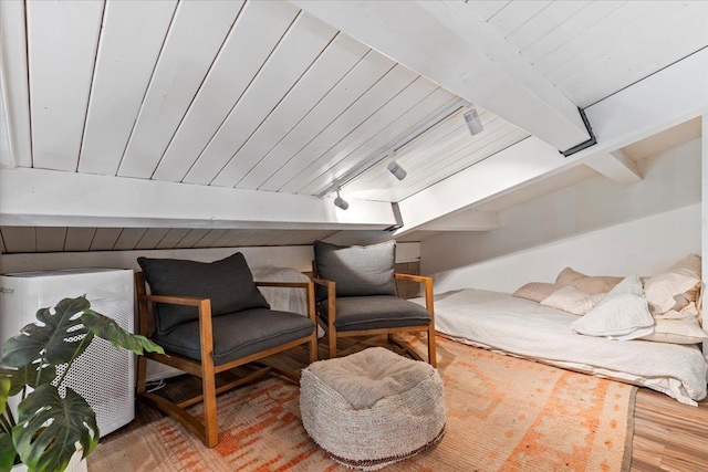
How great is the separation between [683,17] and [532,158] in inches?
38.0

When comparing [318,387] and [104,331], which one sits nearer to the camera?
[104,331]

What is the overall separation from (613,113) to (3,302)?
2.95 metres

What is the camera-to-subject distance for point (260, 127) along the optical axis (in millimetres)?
1447

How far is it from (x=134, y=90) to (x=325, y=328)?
1.68 m

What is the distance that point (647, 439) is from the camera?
1.51 metres

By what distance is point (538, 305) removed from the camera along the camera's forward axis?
9.81ft

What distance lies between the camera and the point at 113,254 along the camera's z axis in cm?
213

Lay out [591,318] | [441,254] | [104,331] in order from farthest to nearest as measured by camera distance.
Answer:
[441,254] → [591,318] → [104,331]

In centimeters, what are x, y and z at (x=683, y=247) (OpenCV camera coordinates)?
(270, 9, 274)

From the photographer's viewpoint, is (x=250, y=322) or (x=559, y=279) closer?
(x=250, y=322)

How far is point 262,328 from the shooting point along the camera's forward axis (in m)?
1.74

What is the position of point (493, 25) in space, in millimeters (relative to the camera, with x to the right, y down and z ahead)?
(474, -712, 1131)

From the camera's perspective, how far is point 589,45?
130 centimetres

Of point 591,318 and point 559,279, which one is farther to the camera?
point 559,279

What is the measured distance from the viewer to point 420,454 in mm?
1450

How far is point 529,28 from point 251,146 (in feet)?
3.96

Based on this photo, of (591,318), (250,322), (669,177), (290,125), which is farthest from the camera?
(669,177)

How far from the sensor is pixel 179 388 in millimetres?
2121

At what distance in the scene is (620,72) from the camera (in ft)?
4.92

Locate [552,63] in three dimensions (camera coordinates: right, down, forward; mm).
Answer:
(823, -715, 1384)

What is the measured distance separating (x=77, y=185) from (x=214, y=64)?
868 millimetres

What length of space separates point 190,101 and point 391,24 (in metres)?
0.78
